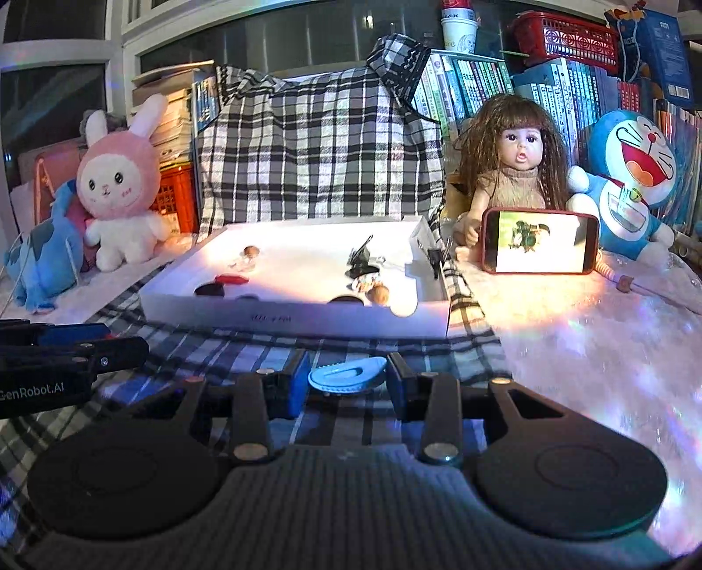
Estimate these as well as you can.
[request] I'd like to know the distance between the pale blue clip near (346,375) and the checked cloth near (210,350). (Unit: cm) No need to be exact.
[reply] ~17 cm
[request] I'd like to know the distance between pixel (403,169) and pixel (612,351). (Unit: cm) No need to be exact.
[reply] ~36 cm
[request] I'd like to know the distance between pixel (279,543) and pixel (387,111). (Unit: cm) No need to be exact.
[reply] ~50 cm
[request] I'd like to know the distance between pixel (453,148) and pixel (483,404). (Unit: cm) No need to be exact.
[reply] ~43 cm
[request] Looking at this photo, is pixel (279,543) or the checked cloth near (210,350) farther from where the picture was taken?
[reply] the checked cloth near (210,350)
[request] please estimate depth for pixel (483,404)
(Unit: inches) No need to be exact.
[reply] ~3 in
